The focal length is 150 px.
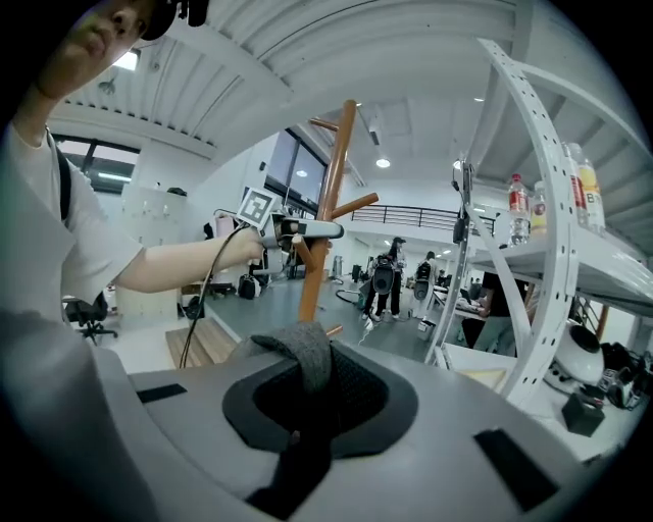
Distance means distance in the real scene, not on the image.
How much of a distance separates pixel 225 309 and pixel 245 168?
2641 mm

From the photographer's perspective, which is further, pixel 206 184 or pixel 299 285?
pixel 299 285

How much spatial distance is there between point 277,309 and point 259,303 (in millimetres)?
384

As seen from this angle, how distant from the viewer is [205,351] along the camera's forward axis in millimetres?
1248

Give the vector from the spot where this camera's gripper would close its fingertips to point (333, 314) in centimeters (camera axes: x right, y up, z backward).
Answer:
(12.6, -92.3, -277.8)

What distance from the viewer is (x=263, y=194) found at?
0.822ft

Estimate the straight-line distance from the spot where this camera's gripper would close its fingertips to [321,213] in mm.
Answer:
230

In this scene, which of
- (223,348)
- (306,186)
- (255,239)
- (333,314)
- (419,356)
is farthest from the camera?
(306,186)

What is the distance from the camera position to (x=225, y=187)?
2350mm

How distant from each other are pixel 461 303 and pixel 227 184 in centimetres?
403.8

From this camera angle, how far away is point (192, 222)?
2.017 m

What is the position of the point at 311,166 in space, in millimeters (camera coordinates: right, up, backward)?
(-487, 3112, -4430)

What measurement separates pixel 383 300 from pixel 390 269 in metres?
0.626

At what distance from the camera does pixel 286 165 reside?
3.660 metres

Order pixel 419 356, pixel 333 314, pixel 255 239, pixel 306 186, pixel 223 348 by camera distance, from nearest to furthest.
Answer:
pixel 255 239
pixel 223 348
pixel 419 356
pixel 333 314
pixel 306 186

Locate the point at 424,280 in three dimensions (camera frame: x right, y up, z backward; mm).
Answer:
(2001, -346, -2832)

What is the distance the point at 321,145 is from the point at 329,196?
16.522 ft

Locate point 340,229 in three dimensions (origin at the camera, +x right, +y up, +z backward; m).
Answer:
(0.022, 0.057, -0.253)

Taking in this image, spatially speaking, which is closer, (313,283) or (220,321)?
(313,283)

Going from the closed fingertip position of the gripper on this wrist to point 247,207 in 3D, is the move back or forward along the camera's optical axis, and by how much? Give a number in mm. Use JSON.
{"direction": "forward", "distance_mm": 146}

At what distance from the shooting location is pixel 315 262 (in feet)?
0.918

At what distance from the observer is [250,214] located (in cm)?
25.1

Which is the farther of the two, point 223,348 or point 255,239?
point 223,348

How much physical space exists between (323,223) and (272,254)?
0.110 meters

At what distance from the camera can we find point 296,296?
11.698ft

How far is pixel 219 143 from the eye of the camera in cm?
169.9

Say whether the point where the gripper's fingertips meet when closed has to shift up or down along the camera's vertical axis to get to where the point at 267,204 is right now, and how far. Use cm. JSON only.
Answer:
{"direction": "up", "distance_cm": 15.7}
